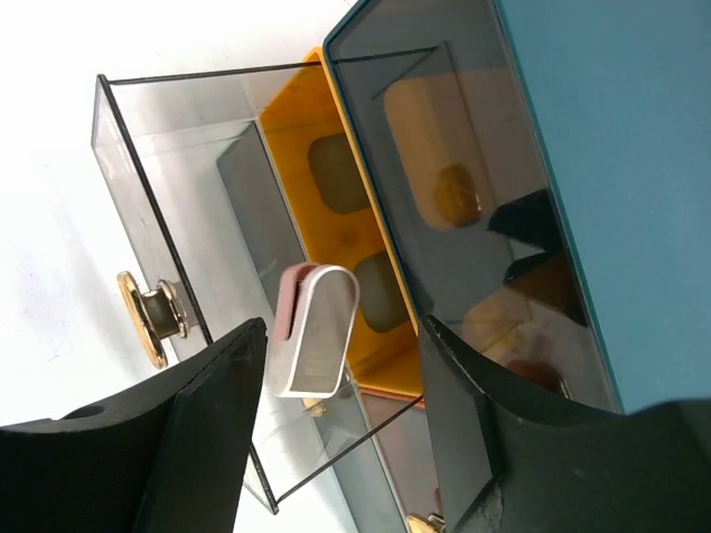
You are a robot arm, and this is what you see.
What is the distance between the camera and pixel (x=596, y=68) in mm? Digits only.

152

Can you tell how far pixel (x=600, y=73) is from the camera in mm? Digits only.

154

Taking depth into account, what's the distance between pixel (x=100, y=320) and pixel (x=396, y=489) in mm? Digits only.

203

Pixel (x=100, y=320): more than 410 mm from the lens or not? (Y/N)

N

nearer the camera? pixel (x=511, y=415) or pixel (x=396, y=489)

pixel (x=511, y=415)

